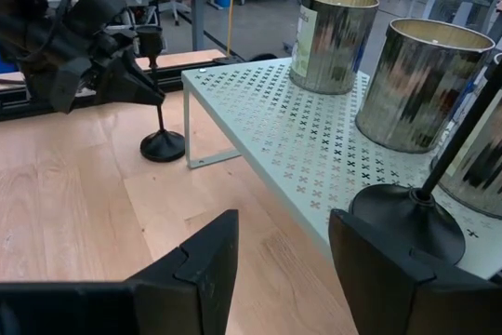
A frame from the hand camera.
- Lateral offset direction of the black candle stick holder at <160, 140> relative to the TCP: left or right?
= left
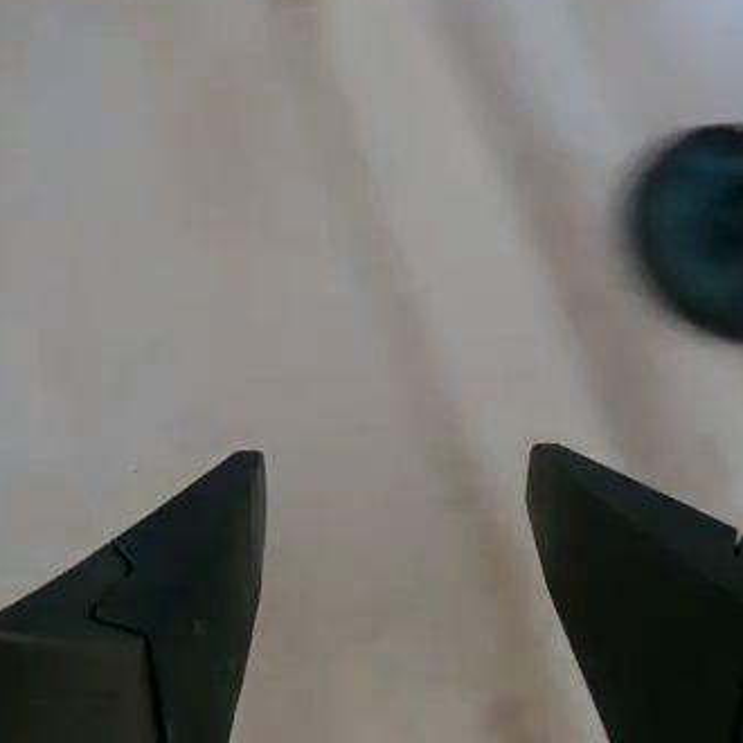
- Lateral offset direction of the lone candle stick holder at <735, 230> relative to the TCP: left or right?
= right
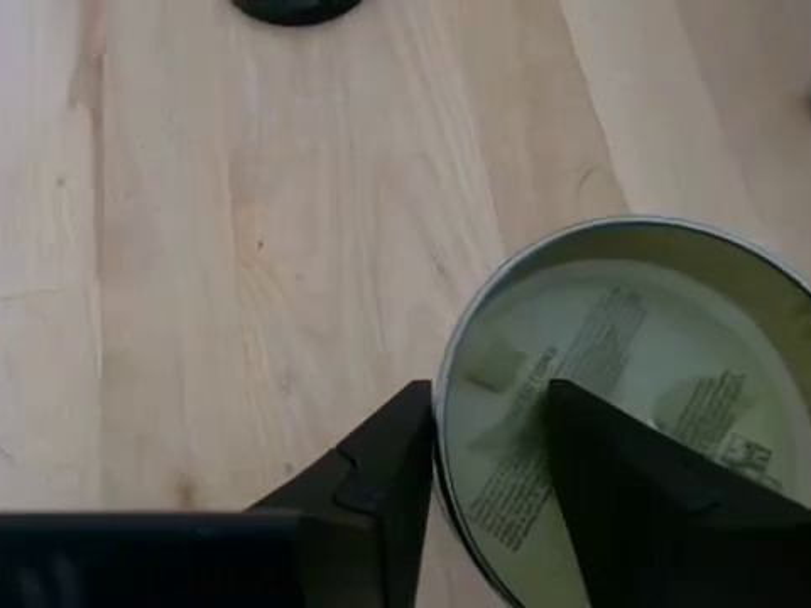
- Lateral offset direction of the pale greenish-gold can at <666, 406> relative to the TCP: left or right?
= right
